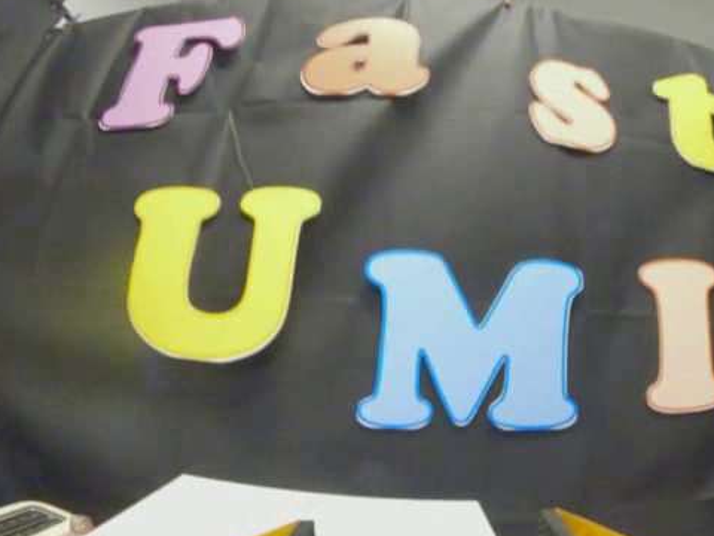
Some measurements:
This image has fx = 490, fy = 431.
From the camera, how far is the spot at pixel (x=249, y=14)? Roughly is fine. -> 1081 millimeters.
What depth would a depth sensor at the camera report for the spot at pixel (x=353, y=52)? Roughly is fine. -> 976 millimeters.
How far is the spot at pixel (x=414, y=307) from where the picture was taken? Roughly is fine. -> 751 millimeters.
